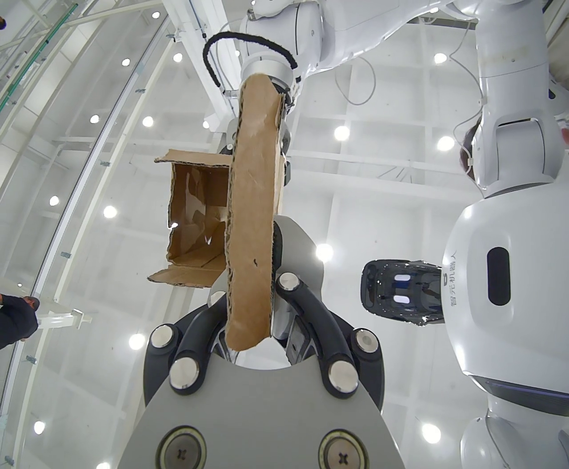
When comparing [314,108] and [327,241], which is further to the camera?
[314,108]

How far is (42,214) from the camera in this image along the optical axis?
13.212 ft

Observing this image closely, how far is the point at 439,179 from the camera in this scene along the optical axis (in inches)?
140.20

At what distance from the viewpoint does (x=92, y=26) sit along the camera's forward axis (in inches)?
161.43

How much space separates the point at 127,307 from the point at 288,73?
4624 mm

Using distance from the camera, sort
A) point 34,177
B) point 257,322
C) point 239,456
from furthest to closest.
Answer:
1. point 34,177
2. point 257,322
3. point 239,456

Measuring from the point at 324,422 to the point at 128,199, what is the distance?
502.3 cm

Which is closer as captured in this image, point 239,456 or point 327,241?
point 239,456

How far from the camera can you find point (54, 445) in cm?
343.6

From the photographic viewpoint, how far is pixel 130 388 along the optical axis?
11.442 ft

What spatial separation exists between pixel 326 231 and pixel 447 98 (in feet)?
11.592

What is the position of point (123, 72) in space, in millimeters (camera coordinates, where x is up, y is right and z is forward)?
(3304, -3088, 4330)

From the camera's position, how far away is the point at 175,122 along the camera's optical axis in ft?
14.311

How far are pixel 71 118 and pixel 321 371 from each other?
6.427 metres

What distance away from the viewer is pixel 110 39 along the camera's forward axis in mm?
4302

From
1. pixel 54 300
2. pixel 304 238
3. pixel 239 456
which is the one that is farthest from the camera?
pixel 54 300

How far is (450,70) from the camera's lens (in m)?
3.790

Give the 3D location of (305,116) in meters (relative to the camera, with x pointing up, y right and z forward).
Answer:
(2.164, 0.664, 4.076)

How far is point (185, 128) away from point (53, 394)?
563.2 centimetres

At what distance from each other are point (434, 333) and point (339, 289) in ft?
4.991

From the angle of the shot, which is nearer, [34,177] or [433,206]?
[433,206]

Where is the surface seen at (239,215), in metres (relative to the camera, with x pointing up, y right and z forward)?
(0.005, -0.012, 0.079)

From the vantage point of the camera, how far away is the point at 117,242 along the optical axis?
4035 millimetres
